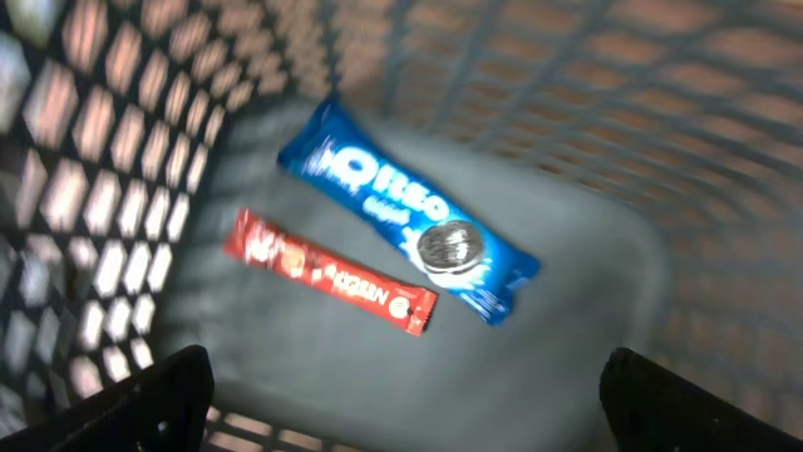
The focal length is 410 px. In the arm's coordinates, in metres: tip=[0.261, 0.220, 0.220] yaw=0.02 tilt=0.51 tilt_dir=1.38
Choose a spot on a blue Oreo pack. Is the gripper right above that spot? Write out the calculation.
Blue Oreo pack: pixel (461, 255)
Going straight down, the gripper lands at: (369, 285)
Gap right in the image ≈ 0.064 m
Gap up in the image ≈ 0.022 m
Image right, in the arm's axes = (cos(yaw), sin(yaw)) = (cos(0.02), sin(0.02)) = (1.000, 0.020)
Image up, in the arm's axes = (-sin(yaw), cos(yaw)) = (-0.020, 1.000)
Move = gap right × image right + gap up × image up = 0.064 × (1.000, 0.020) + 0.022 × (-0.020, 1.000) = (0.064, 0.023) m
Target = tip + move = (0.261, 0.220) + (0.064, 0.023) = (0.325, 0.243) m
Distance to move = √(0.064² + 0.023²) = 0.068 m
Lined up (within 0.02 m)? 0.068 ≥ 0.02, so no
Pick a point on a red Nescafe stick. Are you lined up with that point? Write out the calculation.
Red Nescafe stick: pixel (260, 245)
Going straight down, the gripper lands at: (369, 285)
Gap right in the image ≈ -0.078 m
Gap up in the image ≈ 0.028 m
Image right, in the arm's axes = (cos(yaw), sin(yaw)) = (cos(0.02), sin(0.02)) = (1.000, 0.020)
Image up, in the arm's axes = (-sin(yaw), cos(yaw)) = (-0.020, 1.000)
Move = gap right × image right + gap up × image up = -0.078 × (1.000, 0.020) + 0.028 × (-0.020, 1.000) = (-0.079, 0.026) m
Target = tip + move = (0.261, 0.220) + (-0.079, 0.026) = (0.182, 0.246) m
Distance to move = √((-0.079)² + 0.026²) = 0.083 m
Lined up (within 0.02 m)? 0.083 ≥ 0.02, so no
